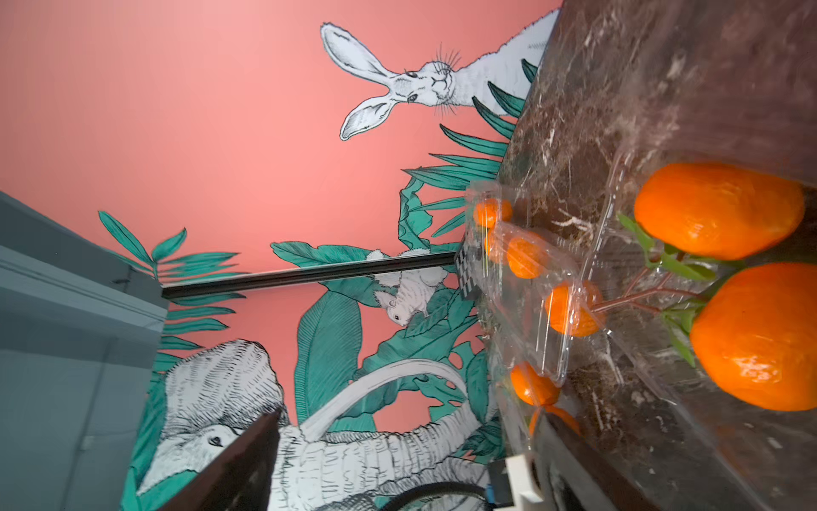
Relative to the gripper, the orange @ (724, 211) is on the right.
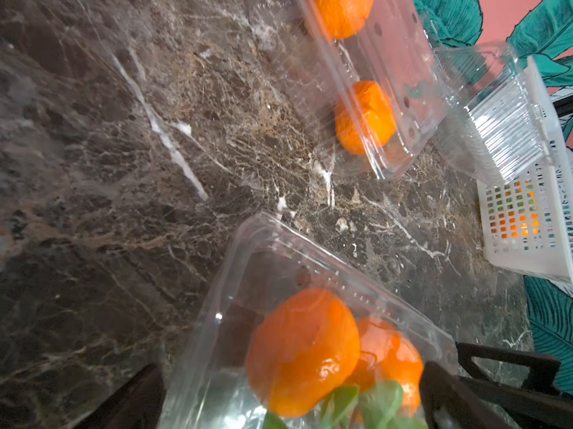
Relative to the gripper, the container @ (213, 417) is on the left.
